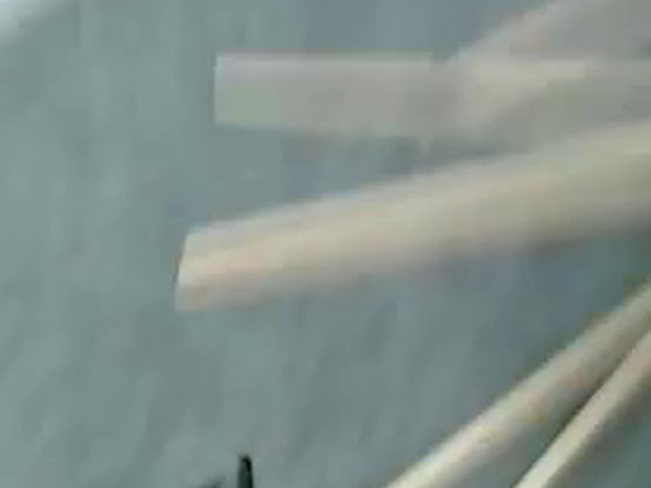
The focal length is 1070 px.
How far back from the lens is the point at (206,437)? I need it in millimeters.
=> The depth is 278 mm.
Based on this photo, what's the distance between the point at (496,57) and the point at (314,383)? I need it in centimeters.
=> About 9.7 cm.
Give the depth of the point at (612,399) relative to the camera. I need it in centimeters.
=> It's roughly 25.0 cm from the lens.
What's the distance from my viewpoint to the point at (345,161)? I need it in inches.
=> 11.3 in or so.
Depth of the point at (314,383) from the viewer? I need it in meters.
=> It's roughly 0.274 m from the lens.
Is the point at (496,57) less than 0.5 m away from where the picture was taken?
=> yes
